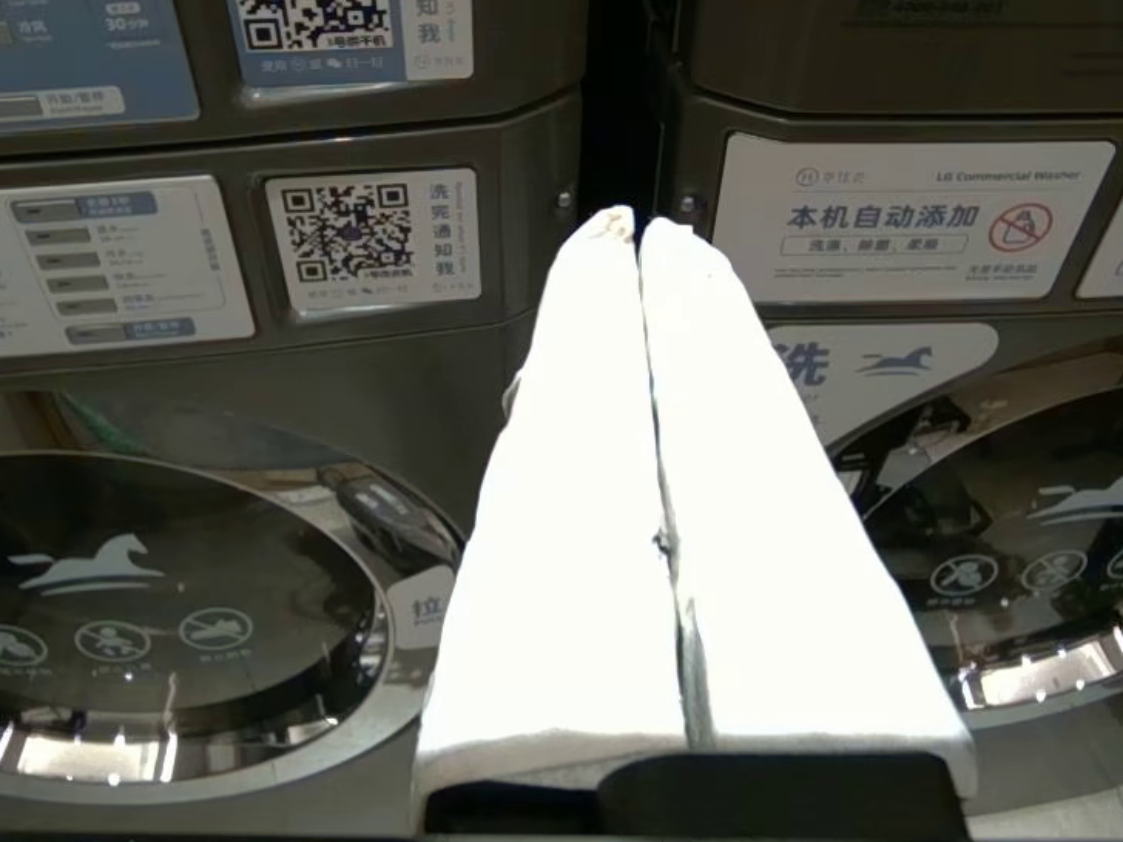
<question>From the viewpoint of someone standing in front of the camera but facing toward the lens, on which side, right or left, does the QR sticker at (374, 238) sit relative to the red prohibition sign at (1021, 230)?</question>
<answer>right</answer>
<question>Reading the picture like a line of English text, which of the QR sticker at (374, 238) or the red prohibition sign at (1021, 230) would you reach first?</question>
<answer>the QR sticker</answer>
